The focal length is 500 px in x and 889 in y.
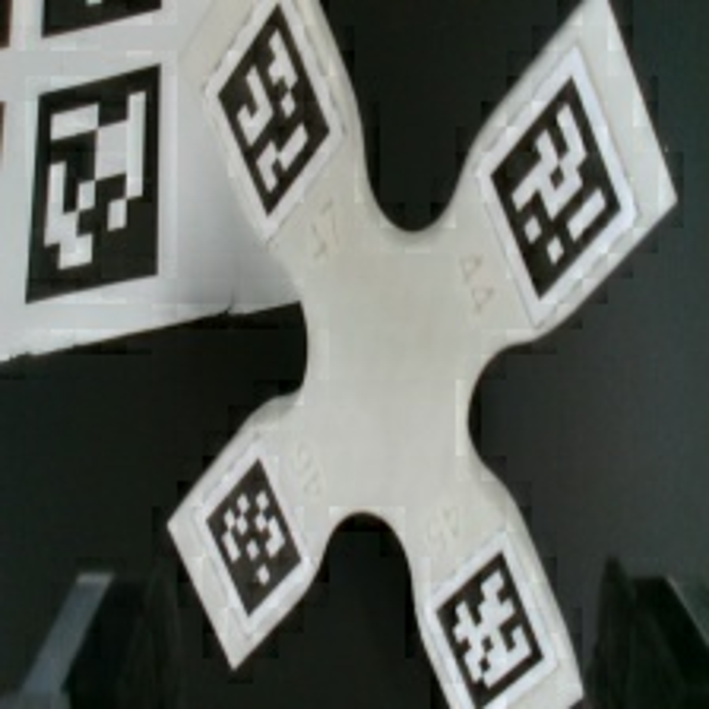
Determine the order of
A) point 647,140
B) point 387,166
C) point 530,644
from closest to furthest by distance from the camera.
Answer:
point 647,140, point 530,644, point 387,166

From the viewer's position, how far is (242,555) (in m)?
0.13

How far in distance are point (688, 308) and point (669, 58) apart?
0.160ft

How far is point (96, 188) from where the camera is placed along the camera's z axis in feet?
0.59

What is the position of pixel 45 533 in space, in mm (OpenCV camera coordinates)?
(-101, 33, 161)

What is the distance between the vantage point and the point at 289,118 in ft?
0.38

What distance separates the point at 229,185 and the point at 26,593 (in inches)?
3.86

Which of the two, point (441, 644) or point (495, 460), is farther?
point (495, 460)

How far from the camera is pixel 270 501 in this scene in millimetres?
130

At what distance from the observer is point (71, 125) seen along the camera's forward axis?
0.605ft

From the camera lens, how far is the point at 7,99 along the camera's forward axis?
7.41 inches

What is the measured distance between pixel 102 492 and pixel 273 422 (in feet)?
0.23

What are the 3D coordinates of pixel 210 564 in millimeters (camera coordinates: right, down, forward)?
(-40, 33, 135)

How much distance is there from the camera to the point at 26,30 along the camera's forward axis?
0.632 ft

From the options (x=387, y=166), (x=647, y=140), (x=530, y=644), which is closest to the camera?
(x=647, y=140)

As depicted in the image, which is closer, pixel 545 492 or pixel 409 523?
pixel 409 523

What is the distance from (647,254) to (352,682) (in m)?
0.12

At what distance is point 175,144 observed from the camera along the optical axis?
0.589 ft

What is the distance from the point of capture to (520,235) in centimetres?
10.8

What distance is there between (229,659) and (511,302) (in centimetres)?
9.2

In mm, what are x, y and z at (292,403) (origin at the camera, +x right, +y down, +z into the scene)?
(-17, 8, 127)

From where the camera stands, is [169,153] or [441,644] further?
[169,153]
